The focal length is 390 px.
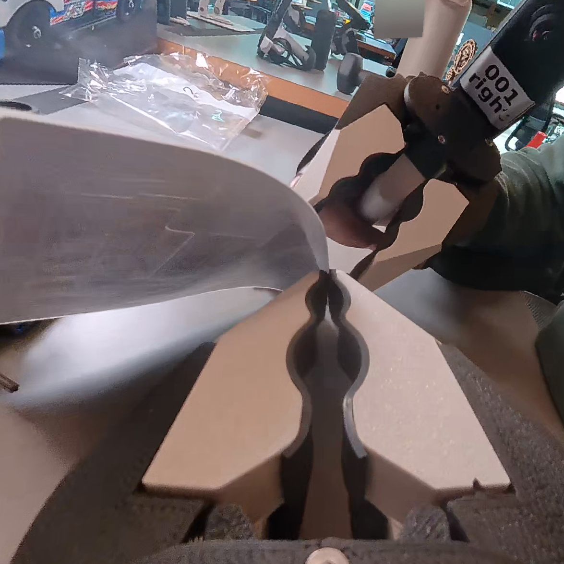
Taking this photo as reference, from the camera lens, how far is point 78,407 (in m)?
0.20

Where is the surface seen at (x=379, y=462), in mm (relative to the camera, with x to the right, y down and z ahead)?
(18, 32, 65)

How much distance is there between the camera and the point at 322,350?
0.27m

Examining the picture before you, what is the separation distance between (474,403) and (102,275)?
12.5 centimetres

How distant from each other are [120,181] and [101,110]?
527 millimetres

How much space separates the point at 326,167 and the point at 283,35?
799 millimetres

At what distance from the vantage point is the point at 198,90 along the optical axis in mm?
627

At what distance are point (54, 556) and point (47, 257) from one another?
0.09m

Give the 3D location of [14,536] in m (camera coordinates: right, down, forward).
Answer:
(-0.098, 0.096, 0.152)

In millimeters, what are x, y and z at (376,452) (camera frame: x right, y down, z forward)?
(18, 31, 66)

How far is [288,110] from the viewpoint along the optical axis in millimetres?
730

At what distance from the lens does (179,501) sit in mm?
63

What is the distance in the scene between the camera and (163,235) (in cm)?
12.9

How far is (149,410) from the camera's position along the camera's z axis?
80 mm

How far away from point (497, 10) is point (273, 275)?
6.50m

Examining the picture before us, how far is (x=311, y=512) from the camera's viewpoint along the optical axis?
0.17m

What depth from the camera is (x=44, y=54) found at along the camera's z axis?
56.9 centimetres
